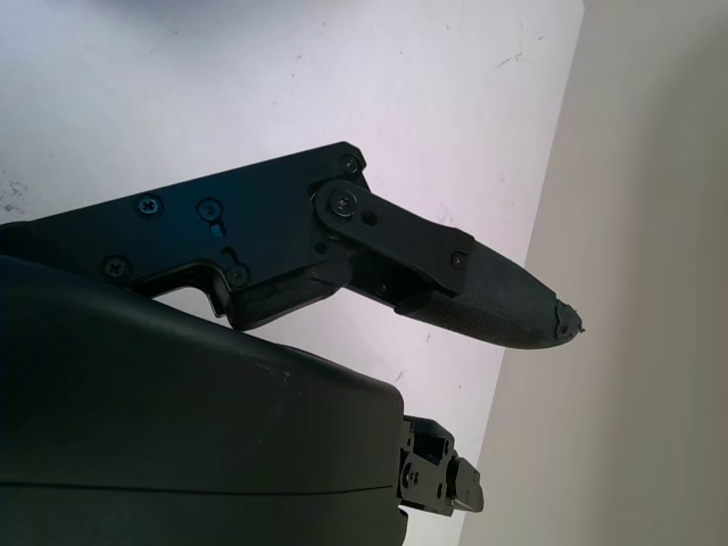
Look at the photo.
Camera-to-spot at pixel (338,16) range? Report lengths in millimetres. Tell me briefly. The spot at pixel (338,16) sits about 283 mm away.
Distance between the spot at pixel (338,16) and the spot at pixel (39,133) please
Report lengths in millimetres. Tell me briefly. Somewhere around 194 mm.
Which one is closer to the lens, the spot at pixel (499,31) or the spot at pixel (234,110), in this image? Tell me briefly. It looks like the spot at pixel (234,110) is nearer.
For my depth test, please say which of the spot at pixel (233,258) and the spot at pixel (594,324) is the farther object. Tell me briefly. Farther: the spot at pixel (594,324)
